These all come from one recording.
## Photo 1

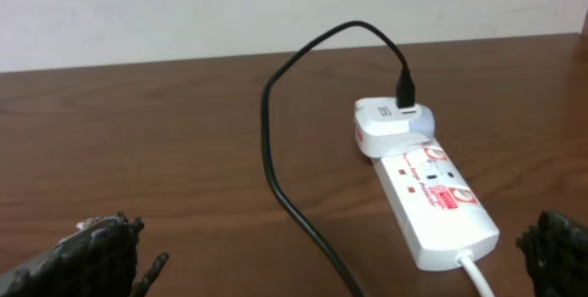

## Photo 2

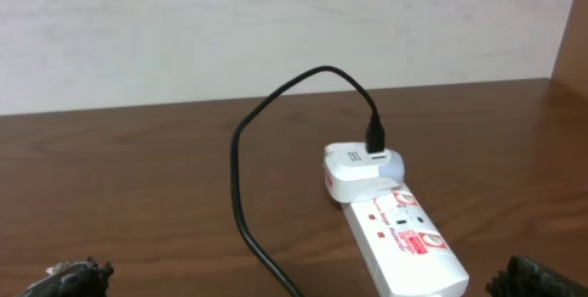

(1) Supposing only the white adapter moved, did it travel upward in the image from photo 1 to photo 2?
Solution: no
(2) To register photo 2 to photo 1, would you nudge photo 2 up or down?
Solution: up
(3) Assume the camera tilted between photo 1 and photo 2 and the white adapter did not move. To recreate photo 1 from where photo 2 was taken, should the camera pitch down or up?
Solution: down
